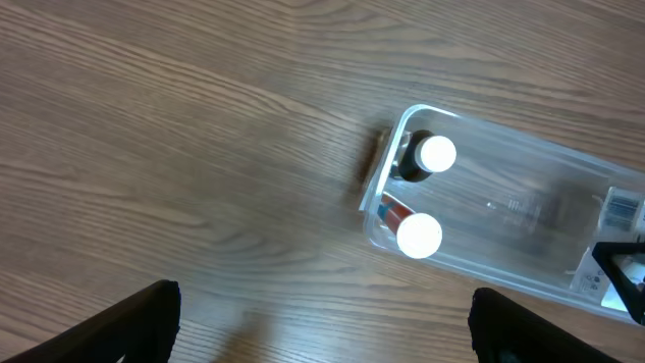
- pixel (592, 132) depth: 39.2 cm.
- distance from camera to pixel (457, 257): 39.5 cm.
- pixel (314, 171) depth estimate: 38.0 cm.
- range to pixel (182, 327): 38.6 cm.
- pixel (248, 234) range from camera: 38.2 cm.
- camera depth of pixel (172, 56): 36.4 cm.
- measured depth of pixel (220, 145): 37.3 cm.
